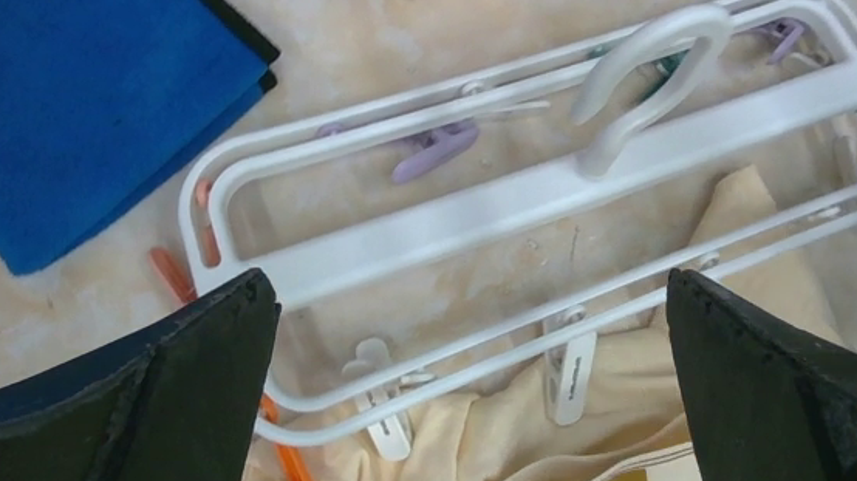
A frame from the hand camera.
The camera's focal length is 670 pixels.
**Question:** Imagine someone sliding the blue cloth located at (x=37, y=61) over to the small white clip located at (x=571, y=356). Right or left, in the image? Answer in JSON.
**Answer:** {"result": "right"}

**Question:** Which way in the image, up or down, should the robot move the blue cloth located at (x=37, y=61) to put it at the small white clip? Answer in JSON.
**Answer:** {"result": "down"}

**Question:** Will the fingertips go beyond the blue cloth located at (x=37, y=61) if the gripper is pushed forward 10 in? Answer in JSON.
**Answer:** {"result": true}

